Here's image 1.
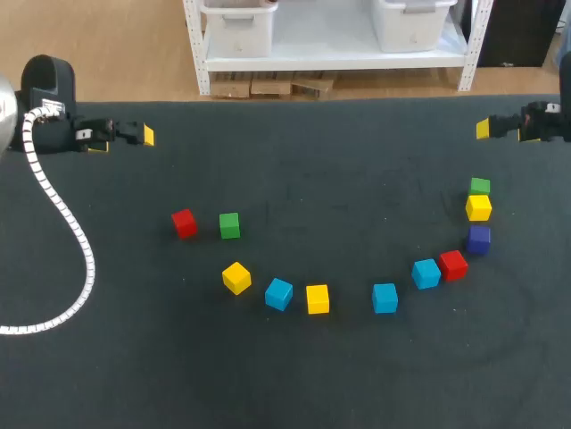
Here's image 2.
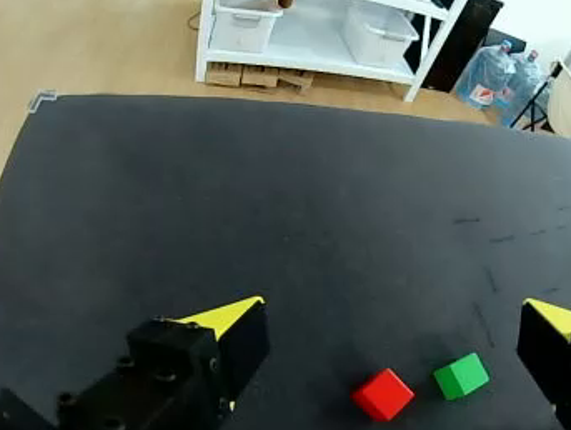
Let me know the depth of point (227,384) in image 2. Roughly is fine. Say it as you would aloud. Nine centimetres.
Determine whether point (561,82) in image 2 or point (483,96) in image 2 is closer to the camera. Point (561,82) in image 2.
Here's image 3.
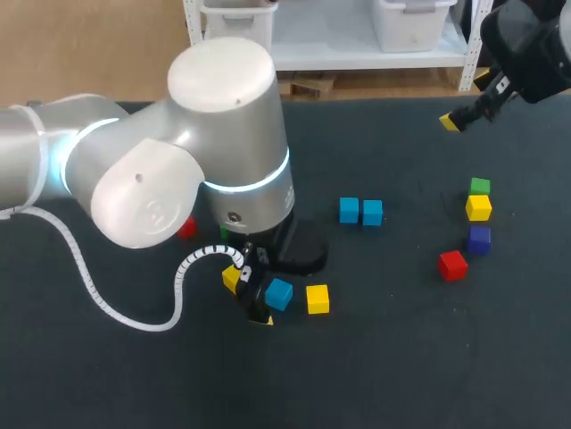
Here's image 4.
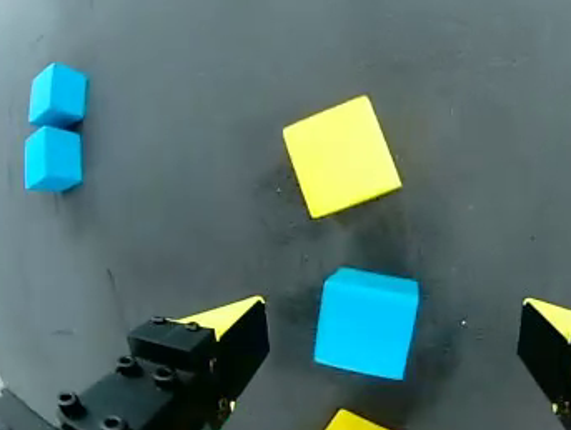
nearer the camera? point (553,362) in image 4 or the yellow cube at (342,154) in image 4 Point (553,362) in image 4.
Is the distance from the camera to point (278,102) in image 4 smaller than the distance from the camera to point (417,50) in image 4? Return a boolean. False
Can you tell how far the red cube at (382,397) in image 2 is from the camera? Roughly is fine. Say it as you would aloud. Twenty-two centimetres.
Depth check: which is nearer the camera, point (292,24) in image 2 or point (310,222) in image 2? Point (310,222) in image 2.
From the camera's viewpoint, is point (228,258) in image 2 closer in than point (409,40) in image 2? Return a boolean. True
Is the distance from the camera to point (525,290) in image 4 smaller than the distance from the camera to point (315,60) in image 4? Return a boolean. True
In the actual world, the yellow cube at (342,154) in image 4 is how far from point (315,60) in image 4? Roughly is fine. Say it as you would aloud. Six centimetres.
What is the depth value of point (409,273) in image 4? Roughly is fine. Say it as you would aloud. Thirteen centimetres.
